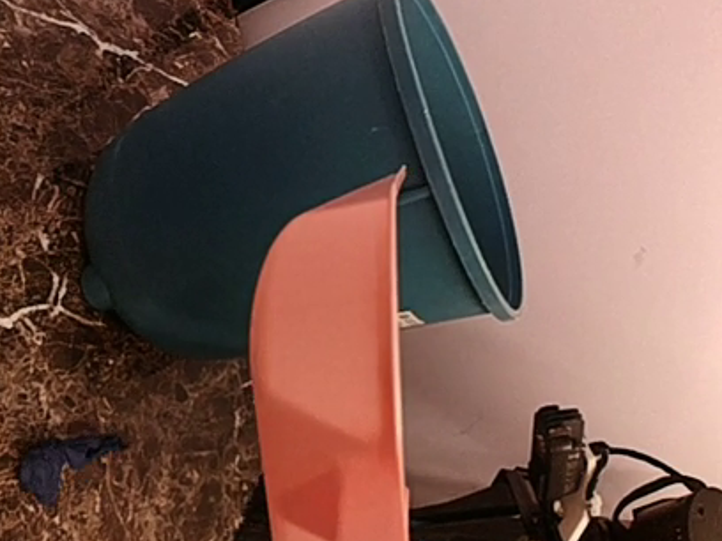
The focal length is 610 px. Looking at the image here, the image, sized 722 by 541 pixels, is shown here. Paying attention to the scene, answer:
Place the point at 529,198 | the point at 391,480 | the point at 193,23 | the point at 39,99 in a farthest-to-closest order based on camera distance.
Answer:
the point at 529,198
the point at 193,23
the point at 39,99
the point at 391,480

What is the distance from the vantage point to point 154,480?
416 mm

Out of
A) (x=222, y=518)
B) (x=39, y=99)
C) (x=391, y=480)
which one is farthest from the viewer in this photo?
(x=222, y=518)

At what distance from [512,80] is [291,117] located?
48.2 centimetres

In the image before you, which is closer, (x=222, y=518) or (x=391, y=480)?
(x=391, y=480)

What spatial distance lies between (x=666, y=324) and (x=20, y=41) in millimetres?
730

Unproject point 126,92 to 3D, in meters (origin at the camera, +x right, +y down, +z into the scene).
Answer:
(-0.210, -0.162, 0.505)

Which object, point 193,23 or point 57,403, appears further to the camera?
point 193,23

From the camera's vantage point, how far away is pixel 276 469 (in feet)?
0.436

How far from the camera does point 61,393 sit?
36.1 cm

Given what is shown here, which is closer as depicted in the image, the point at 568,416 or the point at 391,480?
the point at 391,480

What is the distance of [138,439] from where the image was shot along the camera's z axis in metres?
0.415

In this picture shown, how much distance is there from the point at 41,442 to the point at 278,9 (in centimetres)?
68.4

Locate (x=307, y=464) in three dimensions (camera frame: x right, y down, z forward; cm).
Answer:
(-1.2, 4.2, 12.9)

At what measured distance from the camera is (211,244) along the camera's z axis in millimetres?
347

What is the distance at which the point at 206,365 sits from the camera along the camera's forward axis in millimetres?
516

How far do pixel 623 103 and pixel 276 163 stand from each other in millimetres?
522

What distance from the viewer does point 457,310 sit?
0.350 meters

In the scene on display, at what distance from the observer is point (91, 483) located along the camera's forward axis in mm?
360

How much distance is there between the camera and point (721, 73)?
62.0 centimetres

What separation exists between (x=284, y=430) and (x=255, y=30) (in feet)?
2.649

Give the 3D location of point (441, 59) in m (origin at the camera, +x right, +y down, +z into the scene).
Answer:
(0.065, -0.171, 0.470)

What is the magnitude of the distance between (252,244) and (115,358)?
163 mm
